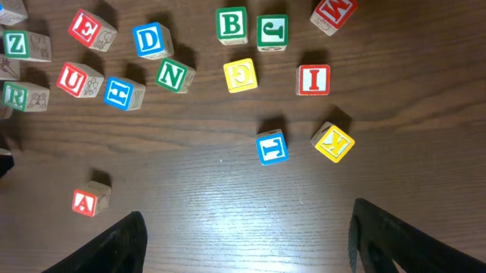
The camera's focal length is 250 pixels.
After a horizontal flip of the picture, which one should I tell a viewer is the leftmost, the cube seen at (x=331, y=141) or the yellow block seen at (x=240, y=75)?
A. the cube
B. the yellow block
A
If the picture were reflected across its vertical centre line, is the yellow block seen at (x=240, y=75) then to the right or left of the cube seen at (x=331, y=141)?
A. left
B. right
B
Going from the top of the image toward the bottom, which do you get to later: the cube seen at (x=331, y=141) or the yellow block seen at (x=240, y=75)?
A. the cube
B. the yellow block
A
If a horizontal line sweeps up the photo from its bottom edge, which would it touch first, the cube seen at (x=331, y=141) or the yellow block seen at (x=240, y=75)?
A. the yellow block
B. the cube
B
